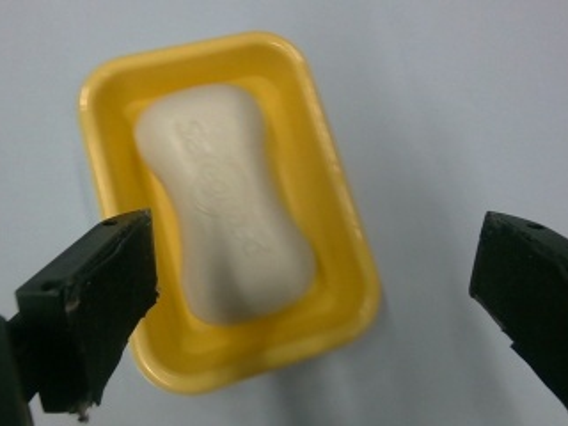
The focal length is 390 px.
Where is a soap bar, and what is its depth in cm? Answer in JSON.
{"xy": [247, 256], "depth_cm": 13.5}
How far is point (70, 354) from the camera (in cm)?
6.3
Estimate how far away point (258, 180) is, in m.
0.141
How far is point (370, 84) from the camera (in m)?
0.200
